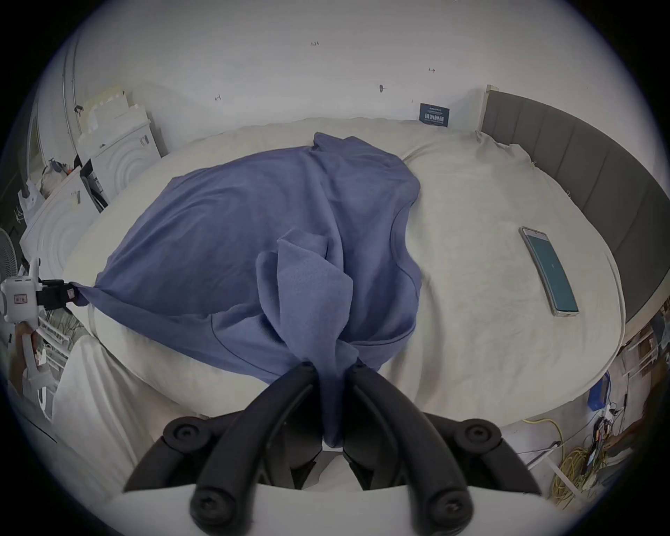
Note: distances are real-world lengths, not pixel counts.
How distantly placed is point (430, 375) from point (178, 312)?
0.28 metres

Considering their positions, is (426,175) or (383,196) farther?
(426,175)

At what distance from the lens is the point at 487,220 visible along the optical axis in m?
0.26

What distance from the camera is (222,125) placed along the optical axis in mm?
932

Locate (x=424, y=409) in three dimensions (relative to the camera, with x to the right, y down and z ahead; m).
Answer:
(0.074, 0.117, 0.126)

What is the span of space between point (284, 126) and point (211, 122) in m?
0.69

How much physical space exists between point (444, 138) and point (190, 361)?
0.85 meters

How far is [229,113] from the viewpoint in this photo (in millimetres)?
876

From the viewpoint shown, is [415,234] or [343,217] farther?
[343,217]

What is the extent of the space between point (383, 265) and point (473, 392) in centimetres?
15.4

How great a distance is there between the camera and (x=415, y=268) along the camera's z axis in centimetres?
19.5

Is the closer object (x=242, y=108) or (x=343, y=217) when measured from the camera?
(x=343, y=217)

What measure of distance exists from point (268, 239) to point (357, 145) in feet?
1.10

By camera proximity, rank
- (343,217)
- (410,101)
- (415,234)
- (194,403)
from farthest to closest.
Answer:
(410,101), (343,217), (415,234), (194,403)

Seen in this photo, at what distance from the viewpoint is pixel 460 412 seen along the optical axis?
0.387 feet

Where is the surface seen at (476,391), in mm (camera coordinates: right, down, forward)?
(126, 110, 125)

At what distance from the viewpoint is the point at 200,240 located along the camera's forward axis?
0.25 m

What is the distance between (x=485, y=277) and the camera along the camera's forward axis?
0.19 metres

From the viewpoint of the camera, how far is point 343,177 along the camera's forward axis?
0.31 metres

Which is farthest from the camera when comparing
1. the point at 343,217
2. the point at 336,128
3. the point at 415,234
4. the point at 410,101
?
the point at 410,101

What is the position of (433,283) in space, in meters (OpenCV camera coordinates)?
(0.100, 0.015, 0.187)

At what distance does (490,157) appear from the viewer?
41.2 cm

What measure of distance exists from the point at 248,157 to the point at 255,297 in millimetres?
396
